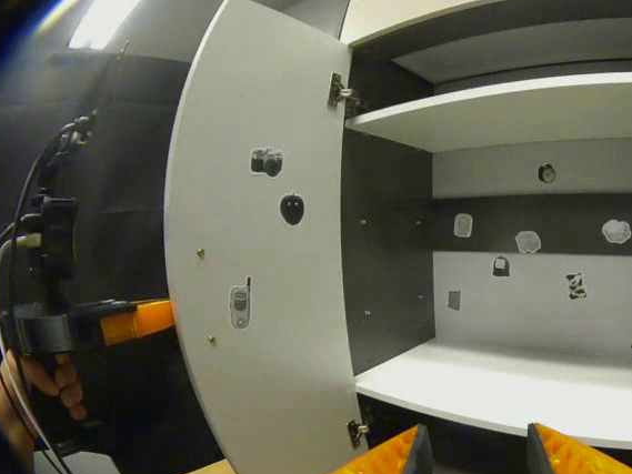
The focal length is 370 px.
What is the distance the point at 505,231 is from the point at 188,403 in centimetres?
112.8

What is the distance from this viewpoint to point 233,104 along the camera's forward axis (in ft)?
1.287

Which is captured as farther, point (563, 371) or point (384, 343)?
point (384, 343)

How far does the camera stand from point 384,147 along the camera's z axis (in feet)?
1.808

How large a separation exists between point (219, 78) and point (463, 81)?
459 mm

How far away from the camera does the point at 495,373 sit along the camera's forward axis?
0.439 meters

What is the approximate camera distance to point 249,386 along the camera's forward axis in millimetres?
409

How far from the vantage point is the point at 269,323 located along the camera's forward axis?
431mm

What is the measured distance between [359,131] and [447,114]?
0.144 m

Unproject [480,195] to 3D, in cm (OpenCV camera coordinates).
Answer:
(27.5, -8.4, 55.6)

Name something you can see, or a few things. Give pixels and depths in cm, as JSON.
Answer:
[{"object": "cabinet", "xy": [538, 391], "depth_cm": 35.8}]

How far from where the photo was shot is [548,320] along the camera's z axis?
18.46 inches

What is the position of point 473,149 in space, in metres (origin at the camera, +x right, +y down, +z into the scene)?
(0.262, -0.180, 0.560)

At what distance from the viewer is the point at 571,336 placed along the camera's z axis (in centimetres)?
43.7

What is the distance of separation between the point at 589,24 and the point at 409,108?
11.42 inches

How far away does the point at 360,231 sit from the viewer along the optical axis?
52.9 centimetres

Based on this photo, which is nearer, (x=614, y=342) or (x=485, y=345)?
(x=614, y=342)
